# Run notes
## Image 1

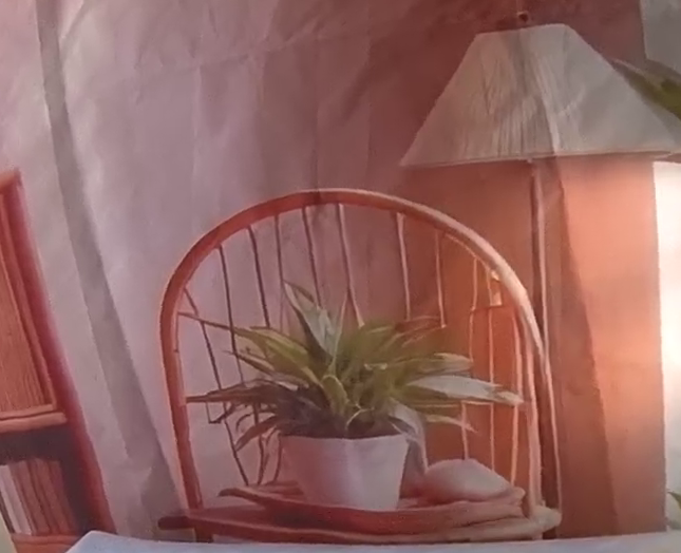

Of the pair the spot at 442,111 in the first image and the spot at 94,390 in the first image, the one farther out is the spot at 94,390 in the first image.
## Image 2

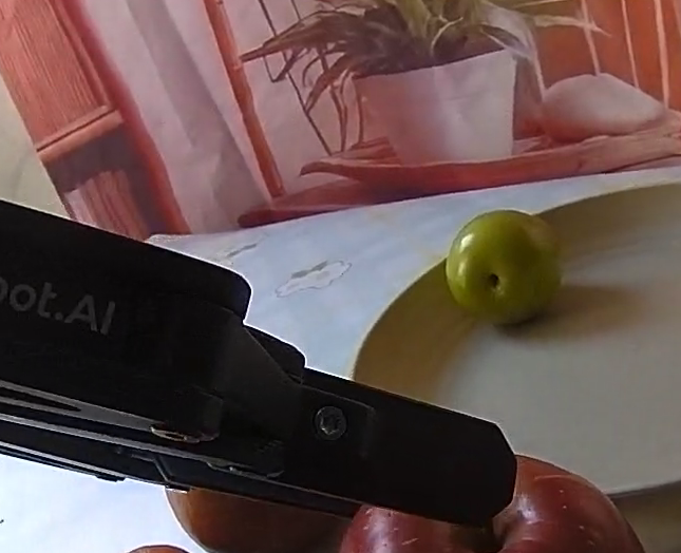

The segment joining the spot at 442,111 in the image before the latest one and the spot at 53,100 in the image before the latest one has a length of four hundred nineteen millimetres.
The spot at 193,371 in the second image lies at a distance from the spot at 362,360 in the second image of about two hundred two millimetres.
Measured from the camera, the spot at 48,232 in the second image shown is eighty-three millimetres away.
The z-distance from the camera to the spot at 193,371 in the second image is eighty-seven millimetres.
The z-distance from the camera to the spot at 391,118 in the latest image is six hundred forty-one millimetres.
